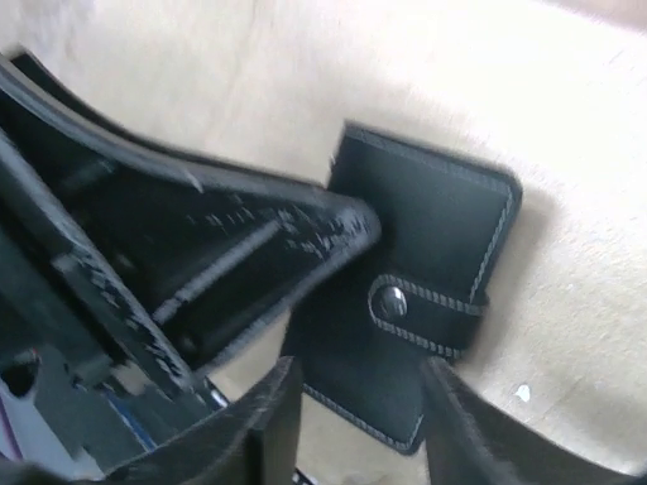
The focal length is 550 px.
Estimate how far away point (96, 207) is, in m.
0.145
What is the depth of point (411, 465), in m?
0.220
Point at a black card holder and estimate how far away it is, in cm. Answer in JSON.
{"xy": [394, 312], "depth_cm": 19.5}
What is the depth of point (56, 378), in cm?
37.2
